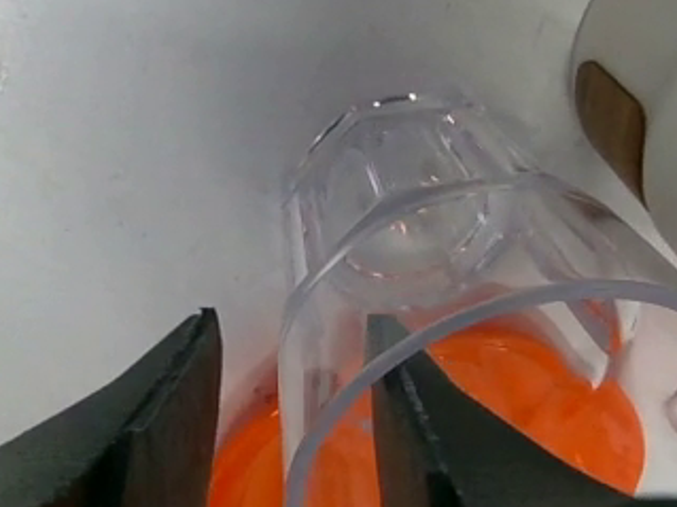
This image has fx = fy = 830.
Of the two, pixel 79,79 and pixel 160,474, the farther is pixel 79,79.
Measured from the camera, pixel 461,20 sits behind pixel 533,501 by 11.6 centimetres.
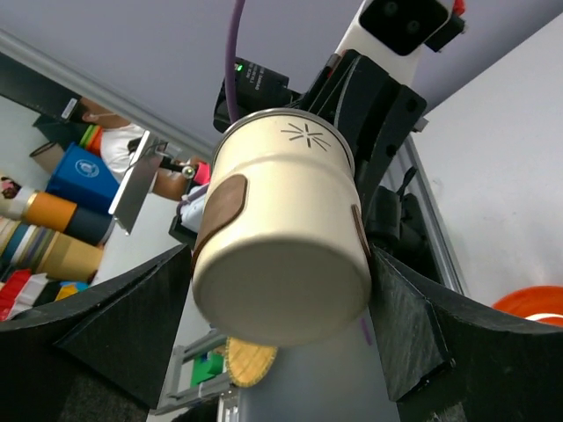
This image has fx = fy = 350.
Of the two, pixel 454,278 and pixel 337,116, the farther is pixel 454,278.
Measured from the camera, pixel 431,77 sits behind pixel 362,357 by 9.8 centimetres.
